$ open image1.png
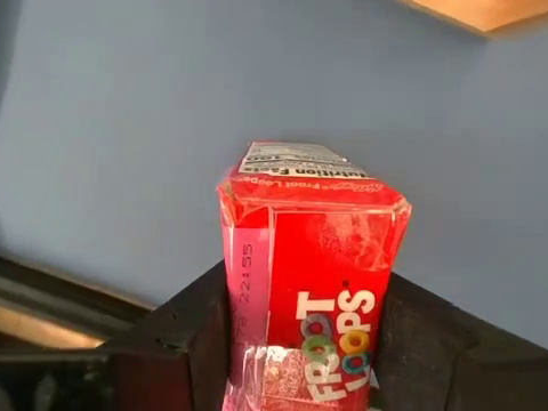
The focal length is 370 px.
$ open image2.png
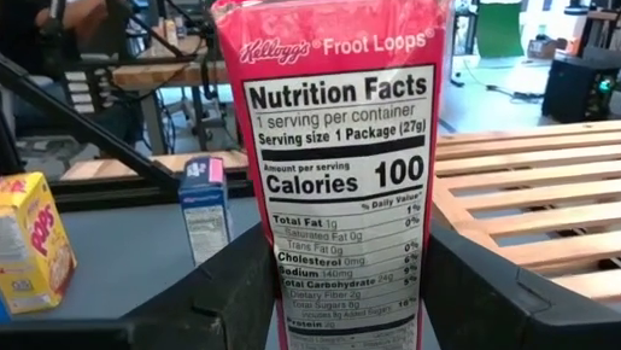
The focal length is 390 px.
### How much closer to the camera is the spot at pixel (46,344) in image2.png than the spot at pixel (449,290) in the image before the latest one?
187 mm

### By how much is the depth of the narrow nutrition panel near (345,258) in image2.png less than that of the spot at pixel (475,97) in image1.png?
107 mm

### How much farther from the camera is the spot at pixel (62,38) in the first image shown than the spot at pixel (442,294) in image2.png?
104 mm

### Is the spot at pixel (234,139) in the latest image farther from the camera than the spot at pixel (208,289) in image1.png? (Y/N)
Y

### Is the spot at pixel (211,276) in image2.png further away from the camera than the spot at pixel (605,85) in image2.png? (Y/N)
N

